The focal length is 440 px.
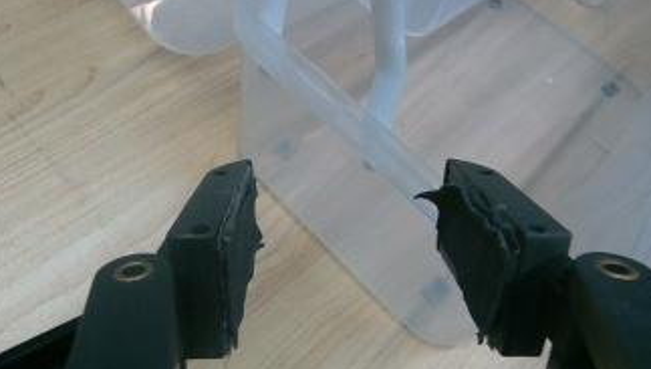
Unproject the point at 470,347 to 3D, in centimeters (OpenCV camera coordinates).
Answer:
(7.5, 8.5, 22.5)

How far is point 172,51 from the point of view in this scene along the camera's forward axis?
0.941 feet

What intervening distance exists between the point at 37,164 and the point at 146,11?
0.436ft

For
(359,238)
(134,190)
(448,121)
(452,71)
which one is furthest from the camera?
(452,71)

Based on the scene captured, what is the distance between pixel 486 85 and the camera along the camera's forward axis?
332 millimetres

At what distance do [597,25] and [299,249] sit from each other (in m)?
0.364

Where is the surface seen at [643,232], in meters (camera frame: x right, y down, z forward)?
(0.117, 0.018, 0.161)

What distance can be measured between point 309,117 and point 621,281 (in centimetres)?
13.1

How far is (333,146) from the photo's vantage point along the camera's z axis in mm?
179

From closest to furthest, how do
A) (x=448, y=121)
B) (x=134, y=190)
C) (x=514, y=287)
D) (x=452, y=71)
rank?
(x=514, y=287) < (x=134, y=190) < (x=448, y=121) < (x=452, y=71)

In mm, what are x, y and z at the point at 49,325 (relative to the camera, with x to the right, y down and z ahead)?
(-124, 63, 190)

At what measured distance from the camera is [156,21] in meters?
0.296

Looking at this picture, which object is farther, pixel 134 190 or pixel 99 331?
pixel 134 190

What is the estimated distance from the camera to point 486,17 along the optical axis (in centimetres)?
37.8

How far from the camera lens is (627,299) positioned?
65mm

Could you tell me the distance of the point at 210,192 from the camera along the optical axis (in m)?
0.096

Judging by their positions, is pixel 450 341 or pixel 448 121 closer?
pixel 450 341

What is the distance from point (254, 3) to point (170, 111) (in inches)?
4.47

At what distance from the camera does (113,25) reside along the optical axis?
288 mm

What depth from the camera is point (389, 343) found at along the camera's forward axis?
0.218m

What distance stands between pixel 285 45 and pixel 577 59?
0.313 meters

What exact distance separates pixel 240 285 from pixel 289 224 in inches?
5.95

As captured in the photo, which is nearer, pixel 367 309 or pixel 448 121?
pixel 367 309
